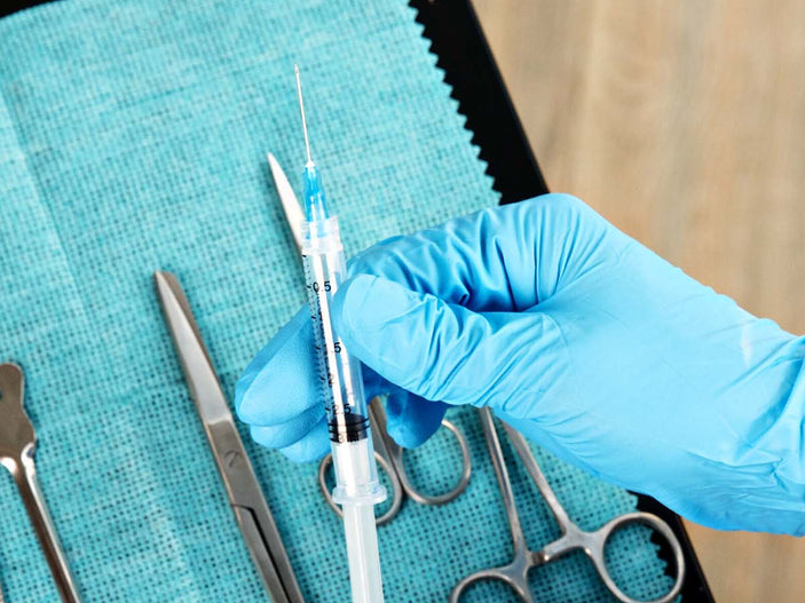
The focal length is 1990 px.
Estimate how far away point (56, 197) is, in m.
0.65
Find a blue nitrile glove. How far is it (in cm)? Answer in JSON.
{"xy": [610, 371], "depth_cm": 60.5}
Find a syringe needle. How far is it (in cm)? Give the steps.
Location: (302, 111)
Endpoints: (294, 62), (309, 165)
Apparent size = √((309 − 294)² + (165 − 62)²) = 104 px
True size ≈ 3.4 cm
Distance = focal length × true size ÷ apparent size = 1990 × 3.4 ÷ 104 = 65.1 cm
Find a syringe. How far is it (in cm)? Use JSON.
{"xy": [342, 413], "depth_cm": 57.5}
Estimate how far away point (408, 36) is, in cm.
66.8
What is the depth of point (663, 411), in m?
0.60
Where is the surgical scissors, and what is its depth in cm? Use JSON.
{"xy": [245, 507], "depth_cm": 62.4}
